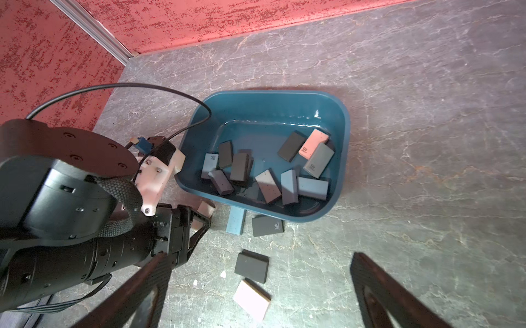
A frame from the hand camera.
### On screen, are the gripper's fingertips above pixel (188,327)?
Yes

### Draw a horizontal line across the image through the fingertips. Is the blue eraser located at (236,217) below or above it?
Above

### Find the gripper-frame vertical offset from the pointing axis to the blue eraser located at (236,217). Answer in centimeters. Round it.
Down 11 cm

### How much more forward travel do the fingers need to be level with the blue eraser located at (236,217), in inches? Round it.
About 6 in

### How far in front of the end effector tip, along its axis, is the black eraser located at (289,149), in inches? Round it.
About 8 in

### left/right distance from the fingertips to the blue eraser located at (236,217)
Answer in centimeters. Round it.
Left 4 cm

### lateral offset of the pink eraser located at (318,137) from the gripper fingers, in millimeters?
Right 88 mm

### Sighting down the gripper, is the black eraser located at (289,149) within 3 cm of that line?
No

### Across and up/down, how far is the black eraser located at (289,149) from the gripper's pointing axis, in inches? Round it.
Right 2 in, down 1 in

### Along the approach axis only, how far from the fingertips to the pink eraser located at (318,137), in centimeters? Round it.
About 21 cm

